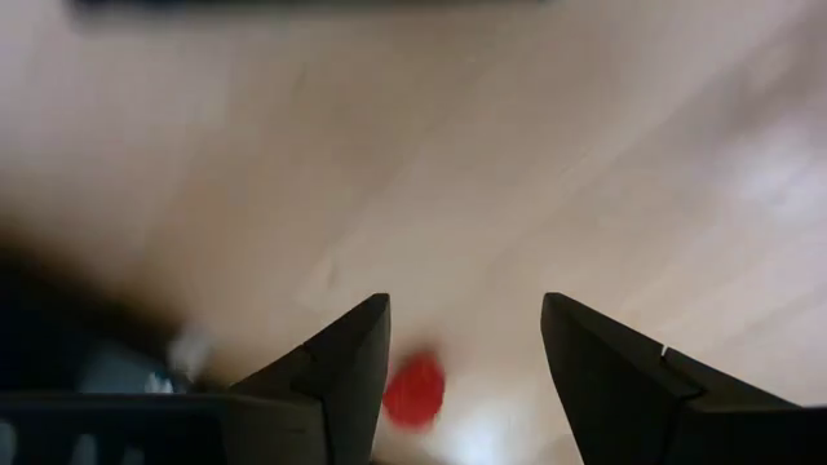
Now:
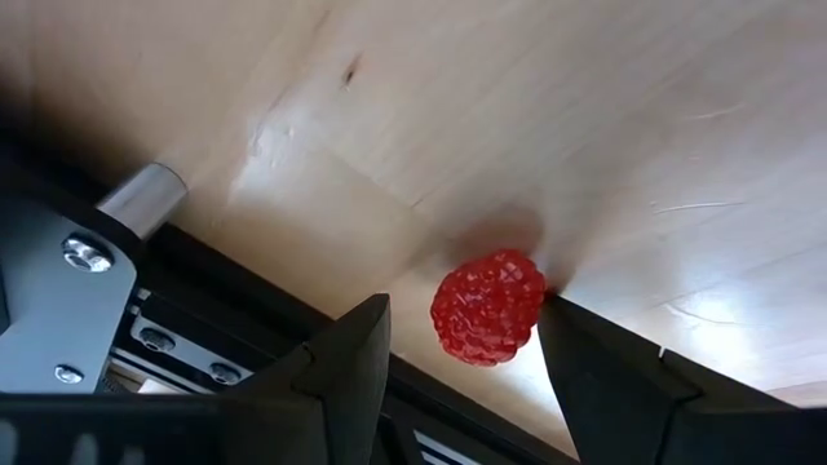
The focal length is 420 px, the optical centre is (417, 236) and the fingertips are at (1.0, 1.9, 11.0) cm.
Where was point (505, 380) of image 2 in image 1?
[423, 445]
